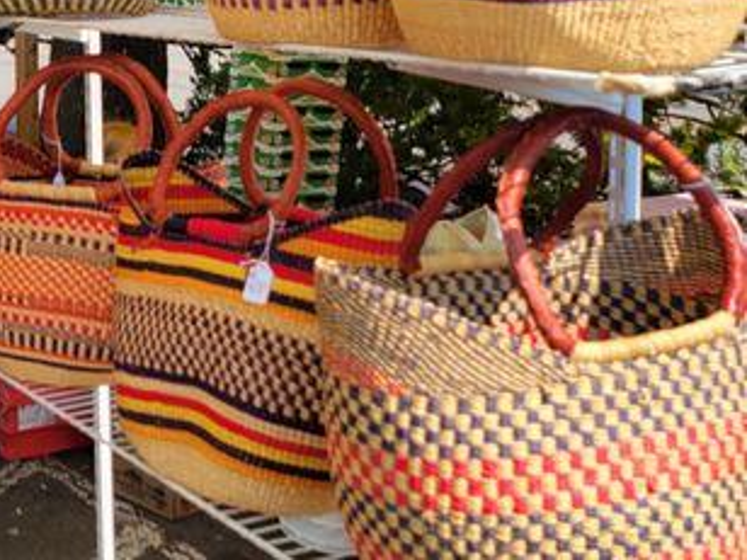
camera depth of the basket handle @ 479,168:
192 cm
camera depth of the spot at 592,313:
204 cm
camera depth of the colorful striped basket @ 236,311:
215 cm
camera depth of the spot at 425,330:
178 cm
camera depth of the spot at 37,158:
289 cm
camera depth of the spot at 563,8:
171 cm
